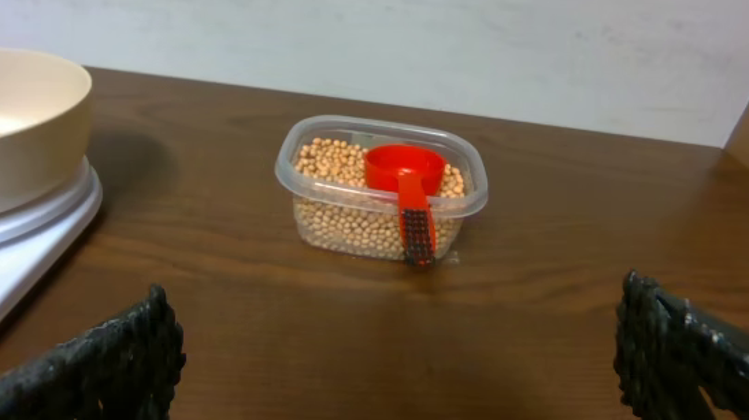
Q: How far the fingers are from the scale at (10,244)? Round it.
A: 0.31 meters
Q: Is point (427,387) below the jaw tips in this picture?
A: yes
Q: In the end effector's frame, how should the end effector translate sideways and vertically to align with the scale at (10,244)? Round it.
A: left by 0.24 meters, then down by 0.09 meters
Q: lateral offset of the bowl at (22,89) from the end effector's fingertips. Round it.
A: left by 0.29 meters
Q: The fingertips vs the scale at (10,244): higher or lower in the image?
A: lower
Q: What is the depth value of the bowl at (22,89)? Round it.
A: 0.34 meters
